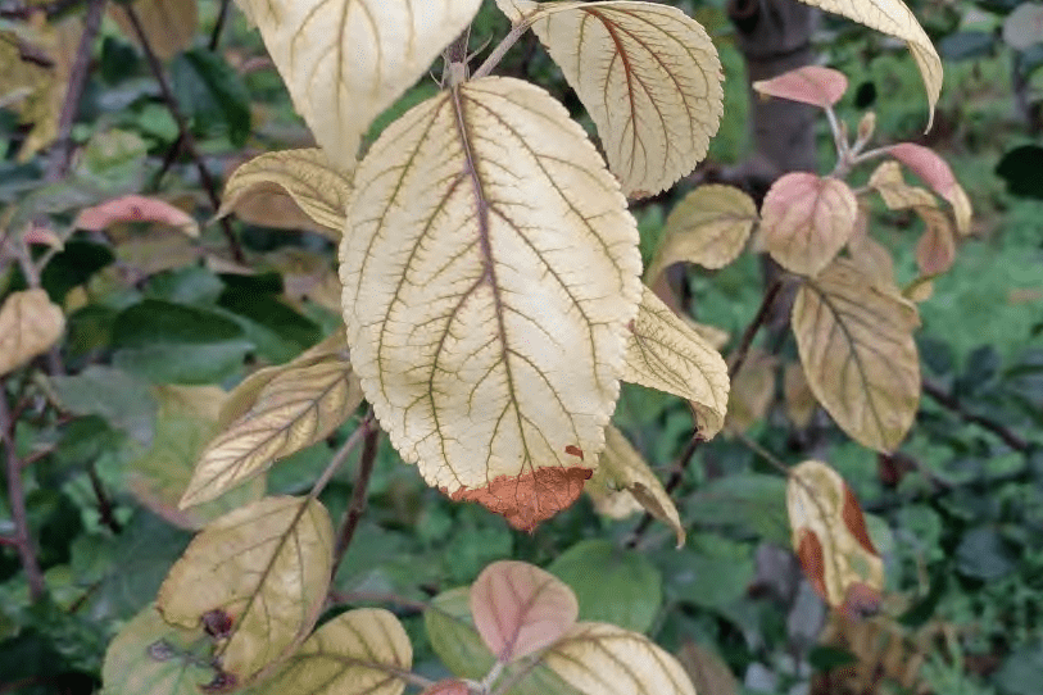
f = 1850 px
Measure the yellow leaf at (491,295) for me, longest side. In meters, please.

0.095

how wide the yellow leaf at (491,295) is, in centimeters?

6.3

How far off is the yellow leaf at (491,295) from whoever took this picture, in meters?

0.395

